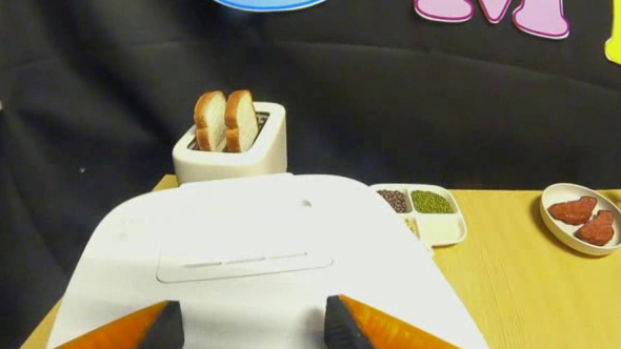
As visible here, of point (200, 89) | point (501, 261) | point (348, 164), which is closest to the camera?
point (501, 261)

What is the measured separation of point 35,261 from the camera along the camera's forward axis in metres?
0.602

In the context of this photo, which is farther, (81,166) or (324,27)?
(81,166)

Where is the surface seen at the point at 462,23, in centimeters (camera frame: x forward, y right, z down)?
(51.0, 29.1, -30.0)

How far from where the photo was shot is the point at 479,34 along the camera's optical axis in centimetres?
51.6

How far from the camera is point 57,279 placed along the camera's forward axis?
662 mm

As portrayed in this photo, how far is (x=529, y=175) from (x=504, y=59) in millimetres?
304

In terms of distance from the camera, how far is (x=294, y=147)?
25.30 inches

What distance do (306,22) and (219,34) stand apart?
155 mm

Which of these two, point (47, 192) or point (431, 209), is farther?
point (47, 192)

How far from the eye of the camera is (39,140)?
1.857ft

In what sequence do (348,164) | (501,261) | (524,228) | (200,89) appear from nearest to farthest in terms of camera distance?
(501,261) → (524,228) → (200,89) → (348,164)

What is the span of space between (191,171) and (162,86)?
11.86 inches

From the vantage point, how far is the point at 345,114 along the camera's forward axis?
609mm

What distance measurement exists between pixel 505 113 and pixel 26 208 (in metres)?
1.092

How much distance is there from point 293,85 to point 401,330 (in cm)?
52.9

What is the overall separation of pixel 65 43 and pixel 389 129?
679 mm

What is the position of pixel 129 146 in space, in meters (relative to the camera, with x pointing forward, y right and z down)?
(0.636, -0.380, -0.066)

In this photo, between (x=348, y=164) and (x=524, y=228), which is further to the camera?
(x=348, y=164)

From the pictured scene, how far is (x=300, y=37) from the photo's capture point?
0.535 m

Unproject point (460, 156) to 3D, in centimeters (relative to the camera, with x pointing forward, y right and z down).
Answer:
(64.7, 31.3, -4.0)

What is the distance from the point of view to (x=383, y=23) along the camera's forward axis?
52.1 cm

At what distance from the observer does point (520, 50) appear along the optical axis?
0.520 metres
